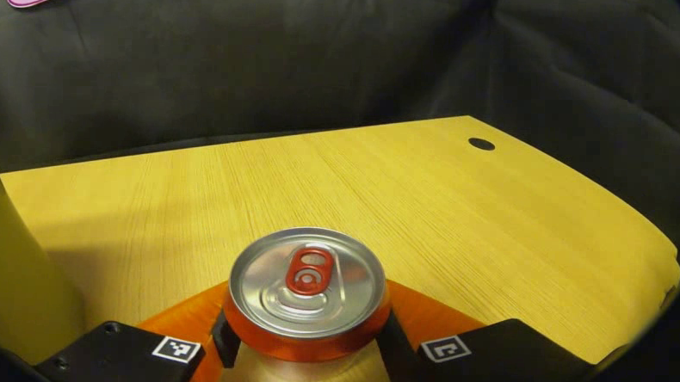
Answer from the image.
Input: I want to know how far the surface at (200, 235) is from the camera. Round it.
Output: approximately 22cm
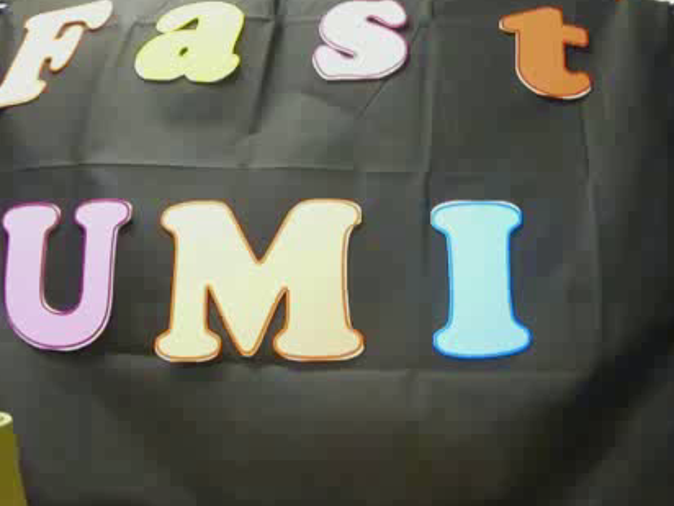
Input: I want to know how far the surface at (128, 500) is from the camera. Round it.
Output: approximately 85cm
